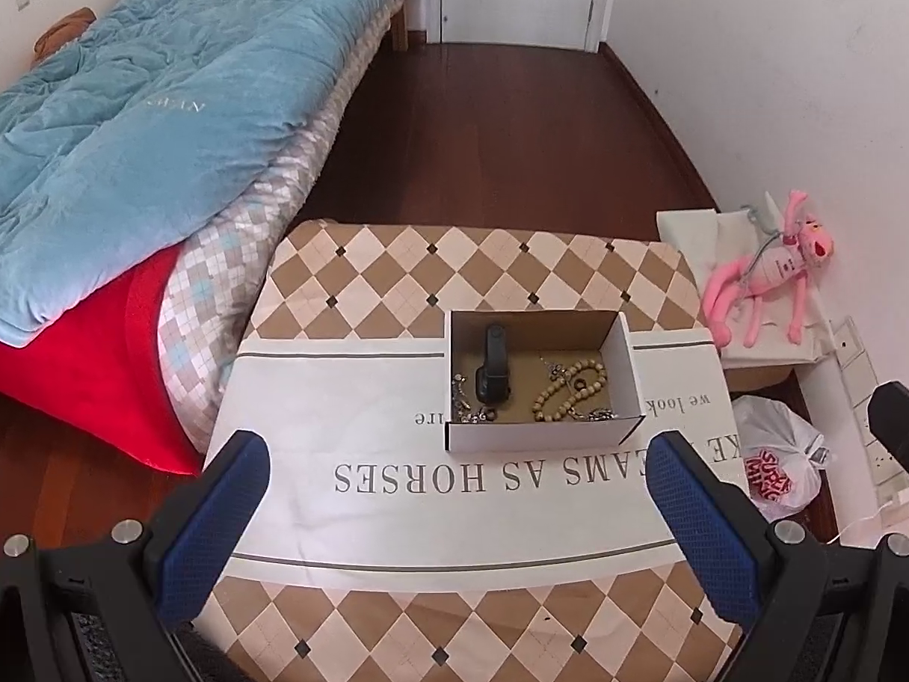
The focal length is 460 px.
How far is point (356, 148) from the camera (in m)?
1.54
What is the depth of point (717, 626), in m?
0.31
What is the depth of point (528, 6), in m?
2.04
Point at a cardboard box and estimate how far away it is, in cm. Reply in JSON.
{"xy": [565, 336], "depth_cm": 48.6}
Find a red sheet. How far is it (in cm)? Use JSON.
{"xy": [92, 371], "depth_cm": 49.2}
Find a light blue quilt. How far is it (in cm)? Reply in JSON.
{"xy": [125, 141], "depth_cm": 47.0}
